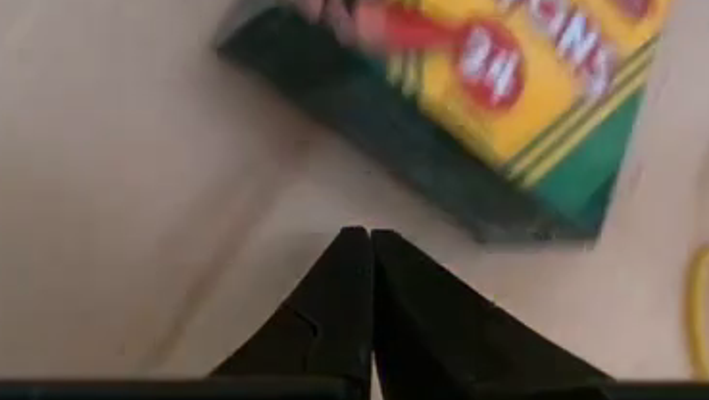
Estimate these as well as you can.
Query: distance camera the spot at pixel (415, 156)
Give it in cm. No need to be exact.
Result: 11
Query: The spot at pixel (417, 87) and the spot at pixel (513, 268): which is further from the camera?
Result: spot at pixel (513, 268)
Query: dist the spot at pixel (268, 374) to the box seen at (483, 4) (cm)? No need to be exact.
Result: 7
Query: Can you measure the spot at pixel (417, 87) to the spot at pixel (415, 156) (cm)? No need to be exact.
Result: 2
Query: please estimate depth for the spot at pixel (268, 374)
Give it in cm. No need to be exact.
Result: 6
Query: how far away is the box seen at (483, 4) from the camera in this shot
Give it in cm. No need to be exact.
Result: 10
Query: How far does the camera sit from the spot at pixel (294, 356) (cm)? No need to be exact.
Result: 6
